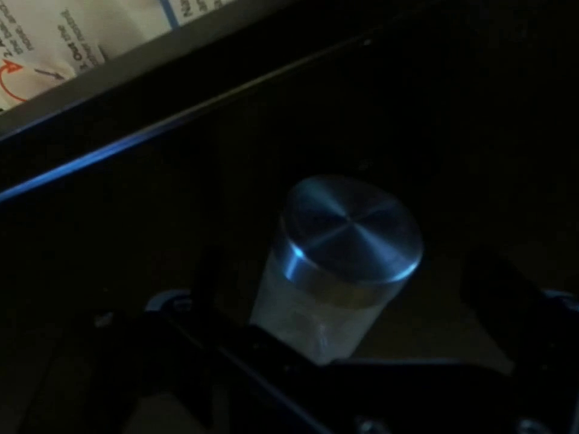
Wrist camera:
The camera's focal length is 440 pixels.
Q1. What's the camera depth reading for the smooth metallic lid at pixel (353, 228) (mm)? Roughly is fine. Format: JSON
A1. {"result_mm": 133}

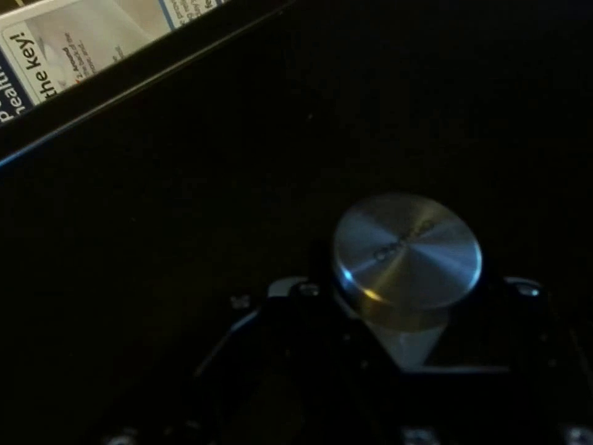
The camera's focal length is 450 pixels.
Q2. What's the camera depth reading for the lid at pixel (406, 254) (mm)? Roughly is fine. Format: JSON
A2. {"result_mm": 131}

